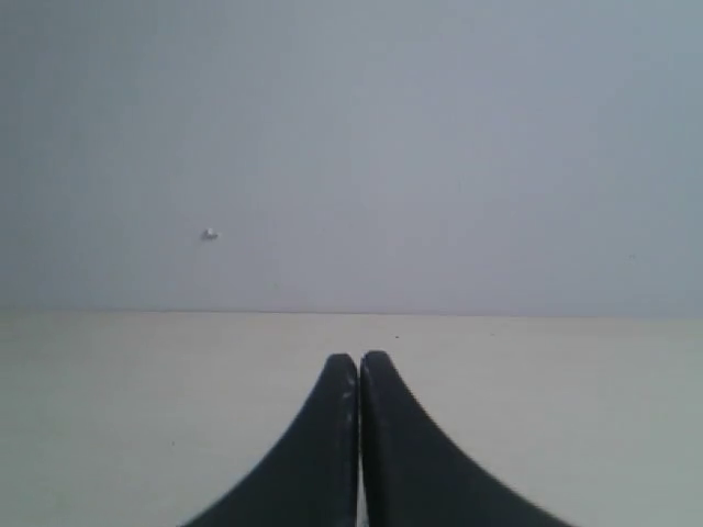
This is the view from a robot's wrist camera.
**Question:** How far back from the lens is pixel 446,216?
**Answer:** Roughly 66.6 centimeters.

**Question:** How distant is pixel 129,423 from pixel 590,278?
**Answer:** Roughly 53.9 centimeters.

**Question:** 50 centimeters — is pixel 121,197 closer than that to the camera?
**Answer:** No.

